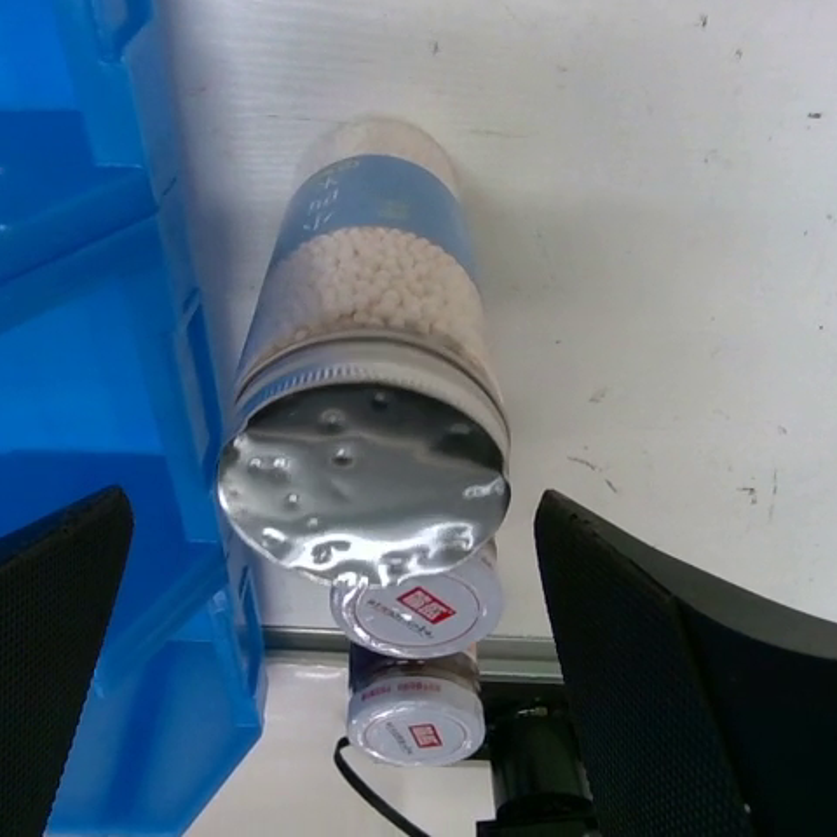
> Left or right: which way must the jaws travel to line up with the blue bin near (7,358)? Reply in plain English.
Aligning the TCP with the blue bin near (7,358) requires a shift to the left.
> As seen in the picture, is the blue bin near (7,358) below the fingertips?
No.
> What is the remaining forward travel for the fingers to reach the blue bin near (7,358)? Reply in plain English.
For the fingertips to be even with the blue bin near (7,358), the arm must advance 0.125 meters.
